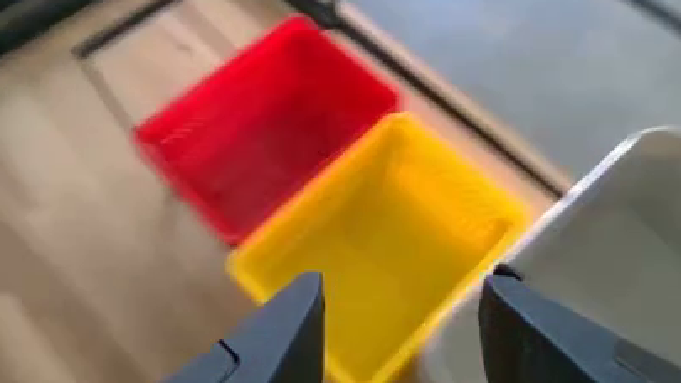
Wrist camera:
**Is the surface at (668, 103) nearer than 100 cm to the camera or not? Answer yes or no.**
No

**Depth to the surface at (678, 10), please. (Unit: cm)**
Roughly 174.3 cm

**Estimate how far from the lens the surface at (414, 382) is. (Unit: cm)**
Roughly 40.2 cm

**what depth is the surface at (46, 333) at
(Unit: cm)**
Roughly 42.3 cm

**Let me know the depth of the surface at (666, 26). (Unit: cm)**
Roughly 171.2 cm

**Compute the depth of the surface at (22, 46) in camera coordinates. (Unit: cm)**
Roughly 56.5 cm

**Camera distance of the surface at (651, 340) (cm)?**
Roughly 36.6 cm

